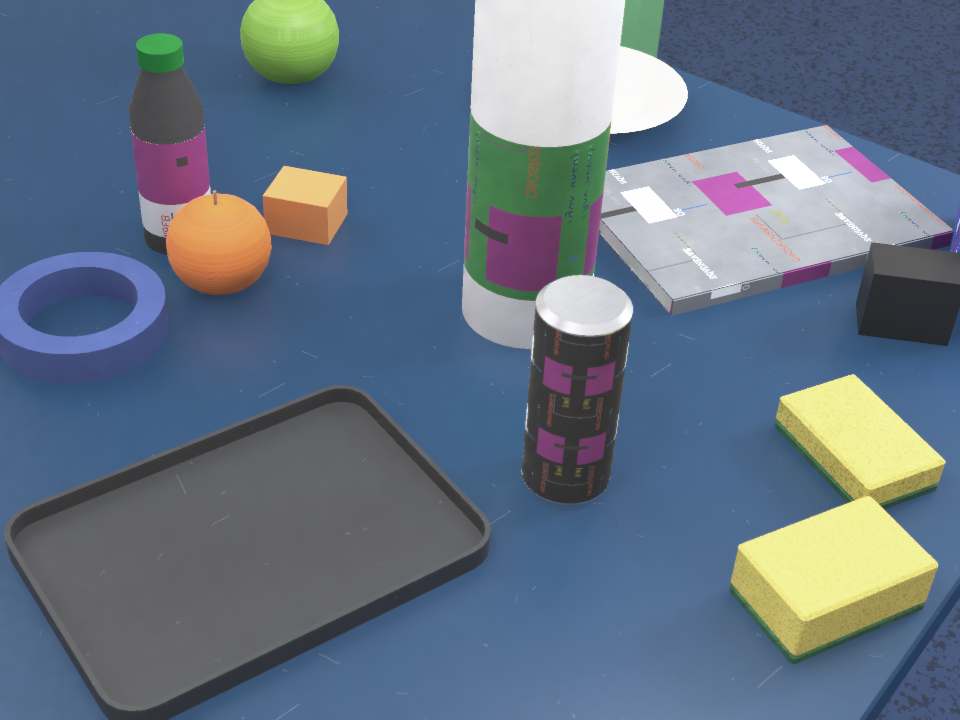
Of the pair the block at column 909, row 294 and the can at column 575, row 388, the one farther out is the block.
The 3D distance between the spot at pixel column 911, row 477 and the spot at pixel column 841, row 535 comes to 3.5 inches.
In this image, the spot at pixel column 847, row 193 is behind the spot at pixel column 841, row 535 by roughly 12.5 inches.
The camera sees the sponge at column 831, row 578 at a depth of 30.4 inches.
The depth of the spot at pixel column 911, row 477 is 33.8 inches.
